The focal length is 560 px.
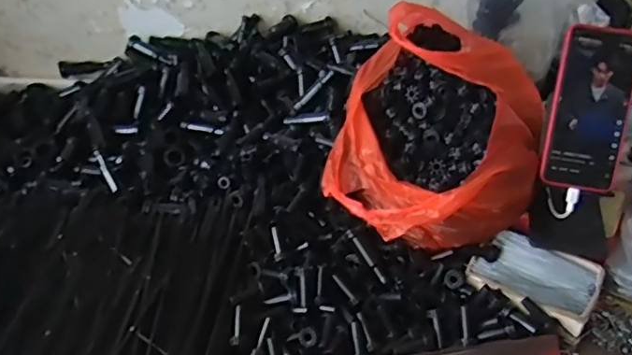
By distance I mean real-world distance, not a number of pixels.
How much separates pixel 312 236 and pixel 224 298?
0.388 feet

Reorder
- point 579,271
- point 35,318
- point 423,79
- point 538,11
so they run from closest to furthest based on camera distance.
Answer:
point 35,318
point 579,271
point 423,79
point 538,11

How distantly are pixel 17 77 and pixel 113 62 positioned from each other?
0.457 ft

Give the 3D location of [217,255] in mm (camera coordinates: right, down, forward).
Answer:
(-95, 77, 562)

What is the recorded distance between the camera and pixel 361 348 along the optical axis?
525 mm

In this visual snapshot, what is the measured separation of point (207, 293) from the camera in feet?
1.743

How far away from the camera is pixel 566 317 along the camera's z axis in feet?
1.672

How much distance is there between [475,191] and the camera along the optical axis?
20.93 inches

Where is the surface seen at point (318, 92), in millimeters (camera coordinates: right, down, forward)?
(5, -107, 712)

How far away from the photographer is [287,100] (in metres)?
0.752

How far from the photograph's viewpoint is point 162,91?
790 millimetres

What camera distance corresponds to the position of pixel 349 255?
57.4 centimetres

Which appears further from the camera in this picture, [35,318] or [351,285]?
[351,285]

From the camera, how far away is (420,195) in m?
0.551

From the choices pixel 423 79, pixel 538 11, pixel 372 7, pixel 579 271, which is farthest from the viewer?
pixel 372 7

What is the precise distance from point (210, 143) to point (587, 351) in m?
0.511

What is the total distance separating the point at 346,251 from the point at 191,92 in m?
0.322

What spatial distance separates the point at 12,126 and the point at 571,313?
74.7cm

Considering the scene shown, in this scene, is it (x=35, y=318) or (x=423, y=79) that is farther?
(x=423, y=79)

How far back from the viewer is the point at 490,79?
603 millimetres

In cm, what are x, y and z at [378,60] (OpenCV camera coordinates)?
(7.5, -13.9, 66.2)

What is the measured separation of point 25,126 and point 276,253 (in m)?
0.455

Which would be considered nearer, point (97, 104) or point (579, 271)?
point (579, 271)
